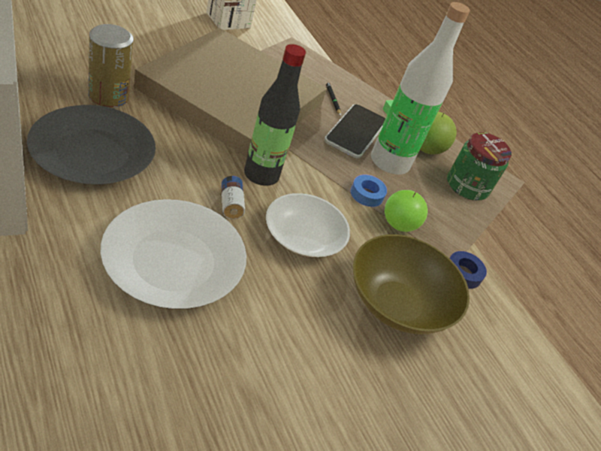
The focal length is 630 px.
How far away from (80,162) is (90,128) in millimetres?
83

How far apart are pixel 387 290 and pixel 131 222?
0.376 meters

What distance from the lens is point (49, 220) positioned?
0.858 m

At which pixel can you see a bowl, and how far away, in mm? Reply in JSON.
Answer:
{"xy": [409, 284], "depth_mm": 936}

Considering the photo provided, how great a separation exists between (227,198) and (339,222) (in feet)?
0.576

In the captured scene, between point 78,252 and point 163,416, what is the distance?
0.259 m

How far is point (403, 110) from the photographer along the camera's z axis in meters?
1.035

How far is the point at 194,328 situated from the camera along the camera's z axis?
0.795 metres

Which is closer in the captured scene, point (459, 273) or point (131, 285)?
point (131, 285)

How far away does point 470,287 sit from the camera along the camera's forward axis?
96.3 centimetres

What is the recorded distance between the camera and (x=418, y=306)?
91.1 centimetres

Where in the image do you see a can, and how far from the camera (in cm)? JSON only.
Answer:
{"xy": [110, 65], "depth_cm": 99.0}

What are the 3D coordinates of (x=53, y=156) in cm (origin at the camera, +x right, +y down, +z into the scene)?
(-36.5, -10.2, 93.3)

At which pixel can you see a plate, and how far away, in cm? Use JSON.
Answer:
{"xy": [91, 144], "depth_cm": 97.5}

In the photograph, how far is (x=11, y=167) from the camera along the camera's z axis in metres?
0.748

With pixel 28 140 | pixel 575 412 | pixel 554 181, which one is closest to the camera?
pixel 575 412

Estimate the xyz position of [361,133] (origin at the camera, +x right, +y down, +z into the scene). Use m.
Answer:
(0.113, -0.170, 1.167)

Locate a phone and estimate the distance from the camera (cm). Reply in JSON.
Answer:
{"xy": [355, 131], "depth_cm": 116.7}

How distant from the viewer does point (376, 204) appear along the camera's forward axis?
3.420 feet

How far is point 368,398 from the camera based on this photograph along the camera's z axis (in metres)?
0.788

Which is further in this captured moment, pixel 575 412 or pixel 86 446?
pixel 575 412
